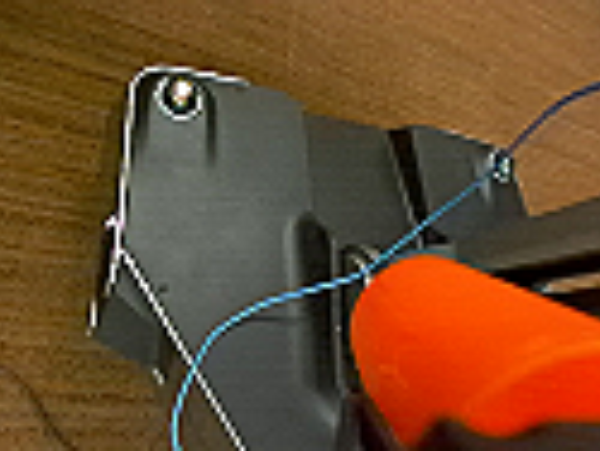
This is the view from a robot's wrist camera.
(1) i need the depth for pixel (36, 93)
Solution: Along the camera's viewing axis, pixel (36, 93) is 65.0 cm out.
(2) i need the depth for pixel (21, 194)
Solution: Along the camera's viewing axis, pixel (21, 194) is 61.0 cm out.
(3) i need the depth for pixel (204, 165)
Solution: Along the camera's viewing axis, pixel (204, 165) is 50.7 cm out.
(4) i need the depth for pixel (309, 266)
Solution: Along the camera's viewing axis, pixel (309, 266) is 49.5 cm out.
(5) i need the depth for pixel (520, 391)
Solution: Along the camera's viewing axis, pixel (520, 391) is 12.0 cm out.
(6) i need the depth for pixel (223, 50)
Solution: Along the camera's viewing axis, pixel (223, 50) is 77.2 cm out.
